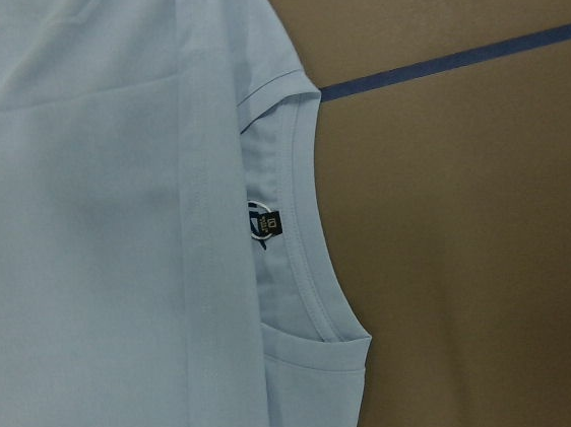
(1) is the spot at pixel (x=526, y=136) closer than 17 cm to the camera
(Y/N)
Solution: N
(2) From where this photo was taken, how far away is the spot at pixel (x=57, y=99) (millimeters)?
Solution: Looks like 347 mm.
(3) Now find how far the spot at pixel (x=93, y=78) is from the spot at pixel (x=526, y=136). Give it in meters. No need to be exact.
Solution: It's about 0.30 m.
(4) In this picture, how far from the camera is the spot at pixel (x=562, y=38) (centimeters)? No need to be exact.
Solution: 29 cm, roughly.
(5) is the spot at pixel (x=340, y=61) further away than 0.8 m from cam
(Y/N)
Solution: N
